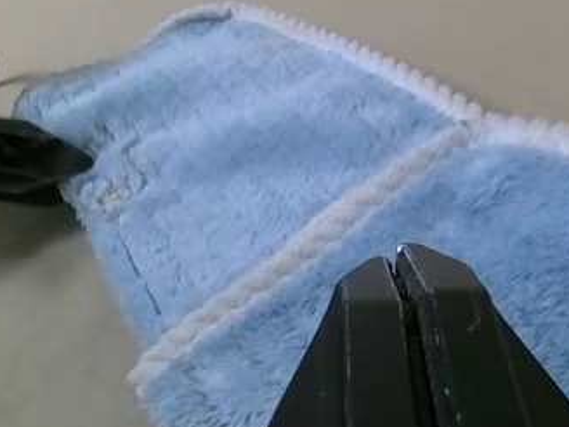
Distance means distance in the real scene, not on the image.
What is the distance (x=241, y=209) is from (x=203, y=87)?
0.075 m

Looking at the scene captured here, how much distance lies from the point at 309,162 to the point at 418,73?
0.051 meters

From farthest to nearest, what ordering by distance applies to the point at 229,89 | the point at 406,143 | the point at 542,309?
the point at 229,89
the point at 406,143
the point at 542,309

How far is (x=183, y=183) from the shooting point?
0.728 feet

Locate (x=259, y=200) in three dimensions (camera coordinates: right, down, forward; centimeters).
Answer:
(-0.7, -0.4, 19.4)

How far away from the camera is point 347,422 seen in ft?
0.202

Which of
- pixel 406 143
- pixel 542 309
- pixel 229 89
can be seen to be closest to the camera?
pixel 542 309

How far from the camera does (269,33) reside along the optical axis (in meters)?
0.256

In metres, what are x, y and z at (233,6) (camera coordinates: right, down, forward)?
(-0.022, -0.091, 0.307)

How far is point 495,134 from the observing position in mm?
159

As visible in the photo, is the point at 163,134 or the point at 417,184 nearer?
the point at 417,184

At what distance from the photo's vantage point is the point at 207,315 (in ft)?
0.552

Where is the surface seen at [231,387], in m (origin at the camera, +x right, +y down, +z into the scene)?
(-0.012, 0.040, 0.157)

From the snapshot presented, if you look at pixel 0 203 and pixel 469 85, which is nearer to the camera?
pixel 469 85

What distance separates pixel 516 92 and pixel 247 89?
9.4 centimetres

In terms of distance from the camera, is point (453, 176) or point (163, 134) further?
point (163, 134)

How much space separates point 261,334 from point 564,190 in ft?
0.248

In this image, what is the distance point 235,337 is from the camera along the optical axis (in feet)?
0.537

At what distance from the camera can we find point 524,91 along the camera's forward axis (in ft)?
0.615

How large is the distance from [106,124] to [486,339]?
22.1 centimetres

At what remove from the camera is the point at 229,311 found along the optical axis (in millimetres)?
166

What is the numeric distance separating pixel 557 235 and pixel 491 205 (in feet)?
0.061

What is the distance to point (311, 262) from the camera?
16.6 centimetres
